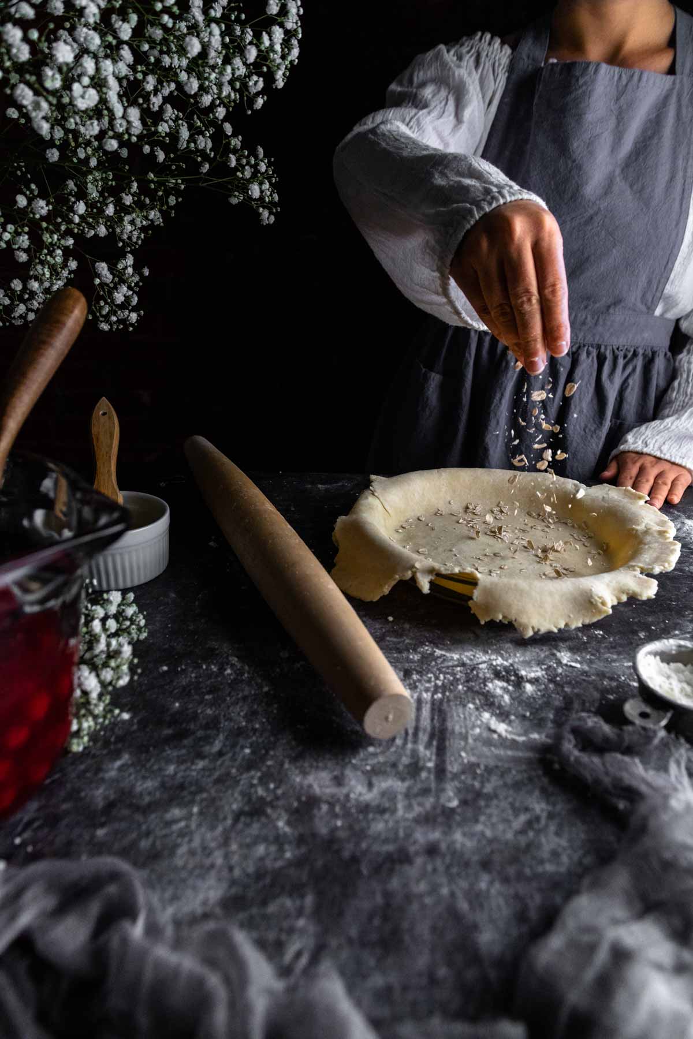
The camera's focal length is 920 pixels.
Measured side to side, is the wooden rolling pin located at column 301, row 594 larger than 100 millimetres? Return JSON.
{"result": false}
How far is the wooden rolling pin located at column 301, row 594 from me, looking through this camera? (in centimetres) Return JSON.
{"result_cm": 64.8}
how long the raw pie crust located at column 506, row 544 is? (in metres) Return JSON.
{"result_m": 0.296}
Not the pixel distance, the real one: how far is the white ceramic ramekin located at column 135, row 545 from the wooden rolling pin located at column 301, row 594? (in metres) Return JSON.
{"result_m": 0.158}
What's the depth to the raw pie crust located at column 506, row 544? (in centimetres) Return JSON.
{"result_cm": 80.5}
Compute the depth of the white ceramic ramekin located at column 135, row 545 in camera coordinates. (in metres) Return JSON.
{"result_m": 0.725}
